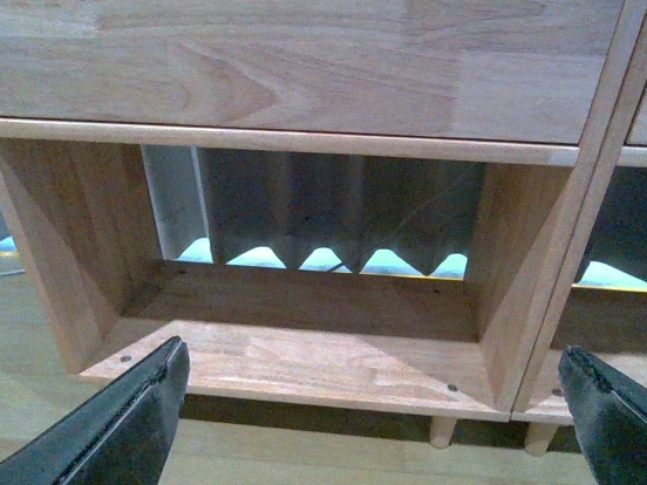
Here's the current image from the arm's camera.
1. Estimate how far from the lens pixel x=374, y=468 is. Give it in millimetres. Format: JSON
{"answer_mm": 647}
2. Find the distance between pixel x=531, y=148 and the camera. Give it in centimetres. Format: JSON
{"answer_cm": 39.4}
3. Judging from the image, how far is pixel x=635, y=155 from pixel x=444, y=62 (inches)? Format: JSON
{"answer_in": 7.2}
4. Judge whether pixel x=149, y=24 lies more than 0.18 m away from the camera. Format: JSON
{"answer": true}
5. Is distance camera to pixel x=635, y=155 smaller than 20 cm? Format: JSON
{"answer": false}
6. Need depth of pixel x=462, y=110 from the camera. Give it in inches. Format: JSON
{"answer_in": 15.1}
